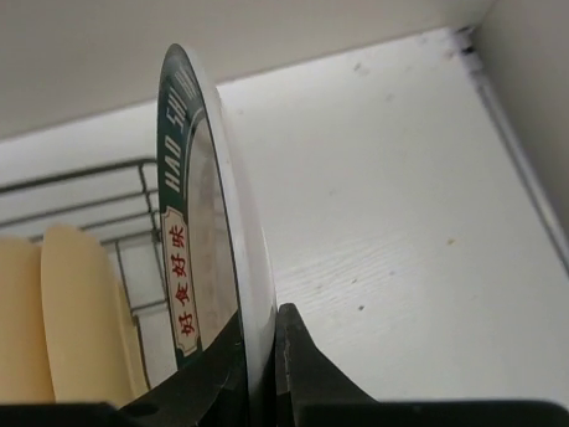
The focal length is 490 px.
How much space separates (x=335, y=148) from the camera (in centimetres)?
47.0

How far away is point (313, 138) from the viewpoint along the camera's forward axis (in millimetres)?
471

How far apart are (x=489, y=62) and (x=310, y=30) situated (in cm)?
21.7

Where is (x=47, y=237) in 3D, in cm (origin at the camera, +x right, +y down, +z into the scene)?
(-11.8, 1.2, 24.4)

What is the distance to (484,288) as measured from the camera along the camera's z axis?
1.439 feet

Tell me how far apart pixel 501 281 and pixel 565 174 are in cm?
13.4

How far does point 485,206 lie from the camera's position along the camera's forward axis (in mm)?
465

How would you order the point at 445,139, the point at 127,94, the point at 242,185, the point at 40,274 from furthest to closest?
the point at 445,139, the point at 127,94, the point at 40,274, the point at 242,185

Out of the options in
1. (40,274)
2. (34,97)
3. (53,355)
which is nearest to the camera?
(53,355)

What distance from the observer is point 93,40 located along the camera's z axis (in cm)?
37.6

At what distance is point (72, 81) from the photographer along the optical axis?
1.331 feet

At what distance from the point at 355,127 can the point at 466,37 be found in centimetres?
18.2

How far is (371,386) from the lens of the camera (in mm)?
401

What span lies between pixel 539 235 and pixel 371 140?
7.22 inches

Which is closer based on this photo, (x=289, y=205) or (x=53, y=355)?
(x=53, y=355)

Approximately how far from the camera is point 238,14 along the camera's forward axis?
406mm

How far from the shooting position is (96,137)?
0.450 m

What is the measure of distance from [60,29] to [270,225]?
0.220 m

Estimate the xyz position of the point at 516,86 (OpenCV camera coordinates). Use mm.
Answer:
(242, -132, 519)

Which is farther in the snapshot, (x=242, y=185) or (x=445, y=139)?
(x=445, y=139)

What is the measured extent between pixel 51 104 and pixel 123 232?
12.4 cm

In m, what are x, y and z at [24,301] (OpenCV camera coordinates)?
(-0.114, 0.038, 0.211)

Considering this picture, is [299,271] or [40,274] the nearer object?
[40,274]
